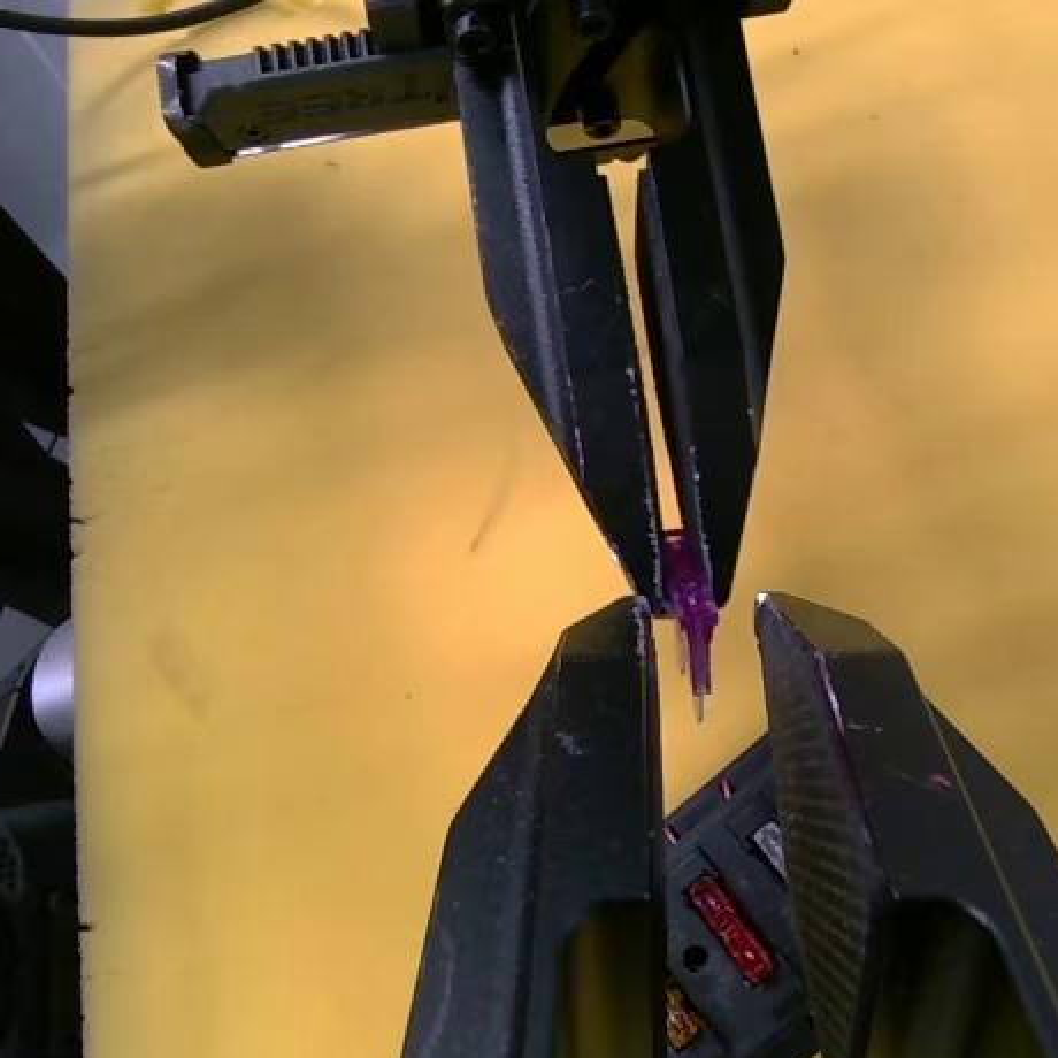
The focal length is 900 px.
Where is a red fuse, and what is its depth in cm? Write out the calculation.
Location: (730, 928)
Opposite edges: (697, 881), (770, 979)
Size in the image = √((770 − 697)² + (979 − 881)²) = 122 px
Real size ≈ 2.0 cm
Depth = focal length × real size ÷ size in the image = 900 × 2.0 ÷ 122 = 14.8 cm
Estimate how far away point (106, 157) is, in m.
0.302
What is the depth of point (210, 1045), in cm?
19.4
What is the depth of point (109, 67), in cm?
31.8
